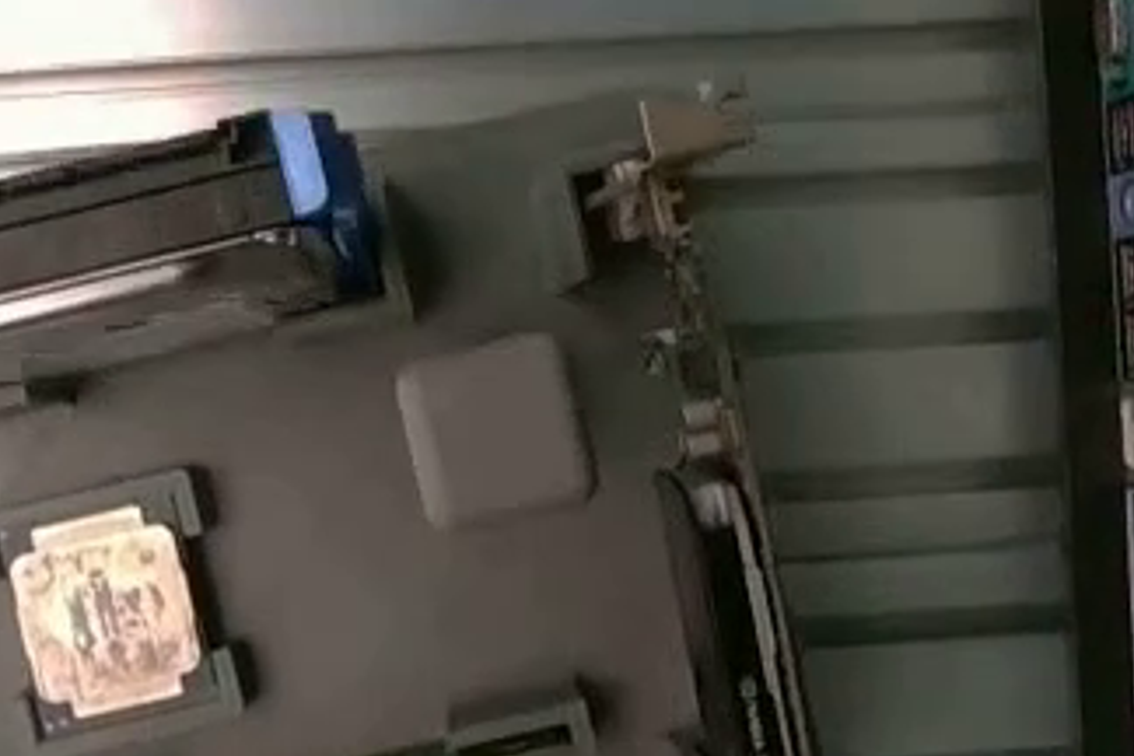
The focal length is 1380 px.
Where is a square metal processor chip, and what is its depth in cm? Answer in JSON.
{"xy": [106, 617], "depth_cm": 34.8}
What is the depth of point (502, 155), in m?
0.364
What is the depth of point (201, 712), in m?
0.350
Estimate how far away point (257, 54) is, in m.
0.370
